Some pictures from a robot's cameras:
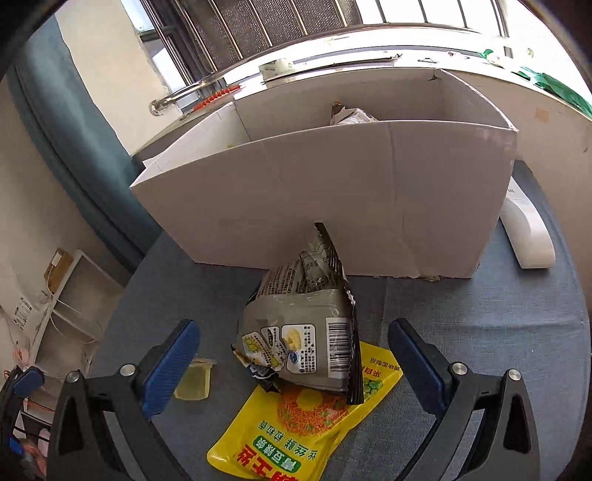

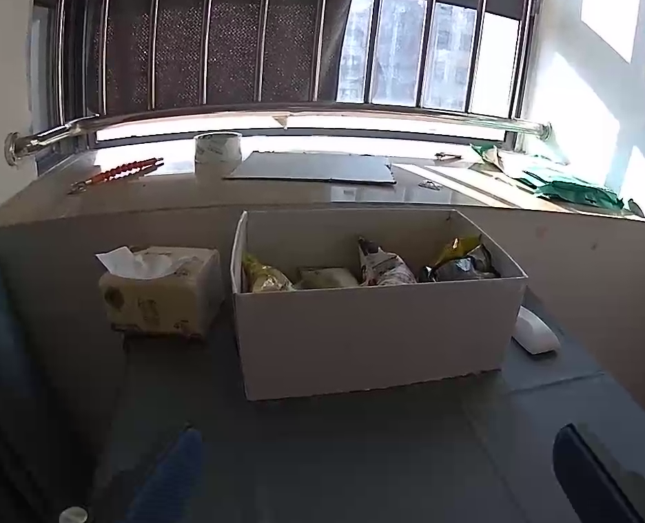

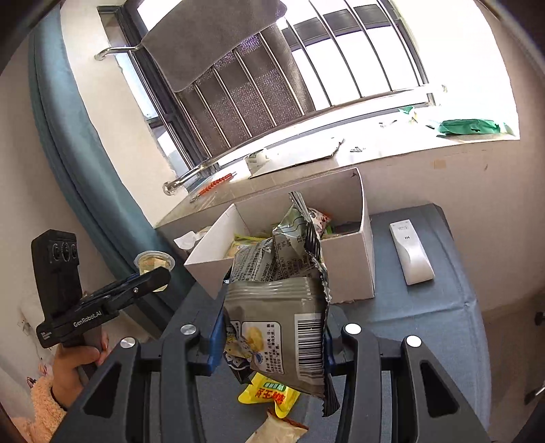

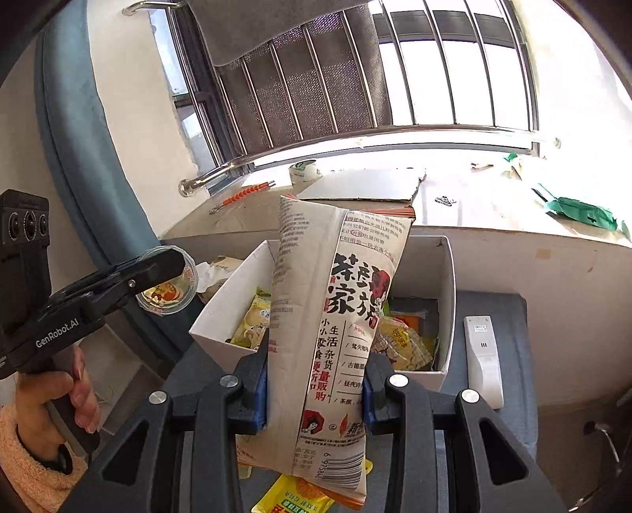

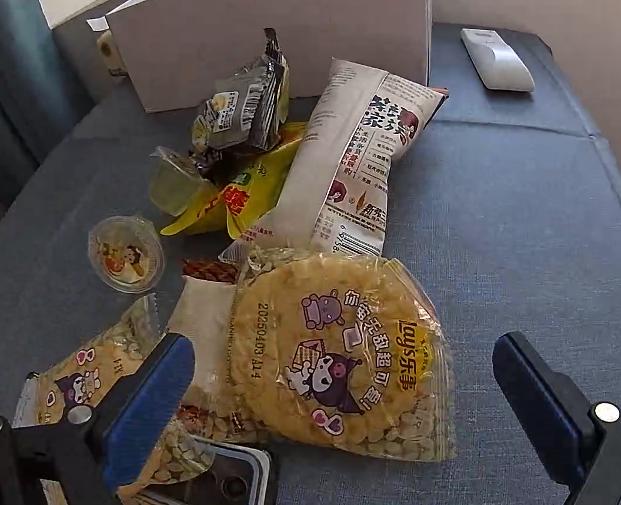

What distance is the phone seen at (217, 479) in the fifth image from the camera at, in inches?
4.7 inches.
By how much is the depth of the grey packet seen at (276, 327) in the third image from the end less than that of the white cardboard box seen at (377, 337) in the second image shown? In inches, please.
12.0 inches.
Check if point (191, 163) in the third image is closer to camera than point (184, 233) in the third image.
No.
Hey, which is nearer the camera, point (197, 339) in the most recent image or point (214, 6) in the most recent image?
Point (197, 339) in the most recent image.
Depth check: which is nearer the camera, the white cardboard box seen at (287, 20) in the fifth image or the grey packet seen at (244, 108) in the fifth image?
The grey packet.
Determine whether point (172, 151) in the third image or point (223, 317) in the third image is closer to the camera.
Point (223, 317) in the third image.
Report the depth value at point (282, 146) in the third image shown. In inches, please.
33.5 inches.
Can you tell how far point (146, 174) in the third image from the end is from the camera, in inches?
29.9 inches.
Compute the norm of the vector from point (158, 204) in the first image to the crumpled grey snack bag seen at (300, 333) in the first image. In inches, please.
6.2 inches.
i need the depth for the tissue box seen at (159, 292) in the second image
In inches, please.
17.8 inches.
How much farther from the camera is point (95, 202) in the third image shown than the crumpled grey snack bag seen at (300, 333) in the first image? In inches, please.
16.0 inches.
